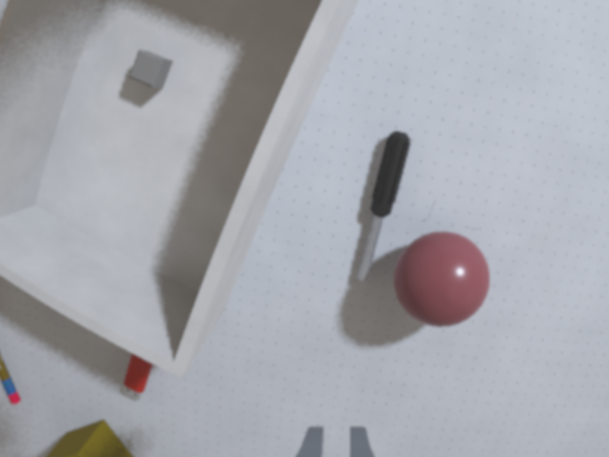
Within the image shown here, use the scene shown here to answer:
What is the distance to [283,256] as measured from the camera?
0.327m

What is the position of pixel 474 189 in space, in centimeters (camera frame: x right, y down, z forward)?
(10.5, -2.3, 30.2)

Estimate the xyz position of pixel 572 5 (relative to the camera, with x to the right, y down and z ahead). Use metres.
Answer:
(0.166, -0.138, 0.265)

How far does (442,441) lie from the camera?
0.352 m

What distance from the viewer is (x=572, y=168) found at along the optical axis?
0.292 metres

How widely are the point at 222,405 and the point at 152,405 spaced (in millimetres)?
58

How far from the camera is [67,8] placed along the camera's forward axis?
0.263 metres

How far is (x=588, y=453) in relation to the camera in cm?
34.5

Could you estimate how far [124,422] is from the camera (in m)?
0.380

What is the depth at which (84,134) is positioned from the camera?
319 millimetres

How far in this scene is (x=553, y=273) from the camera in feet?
1.018
